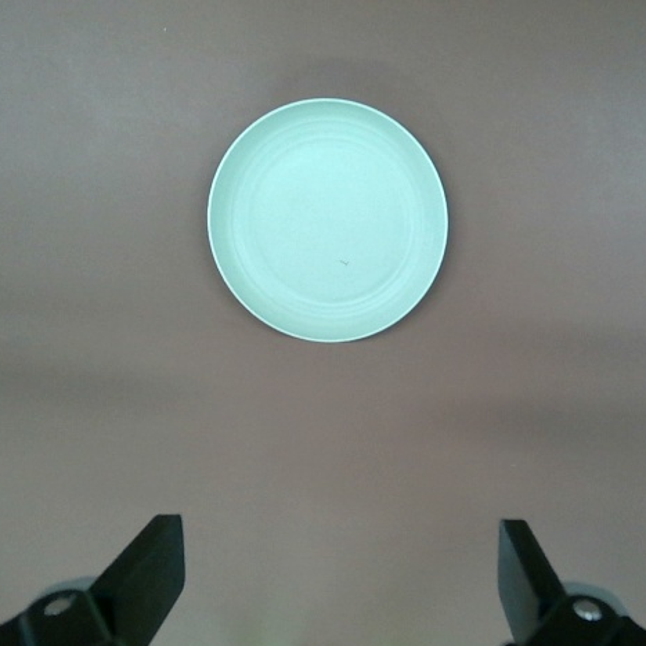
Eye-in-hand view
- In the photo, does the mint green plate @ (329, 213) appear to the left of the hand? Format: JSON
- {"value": true}
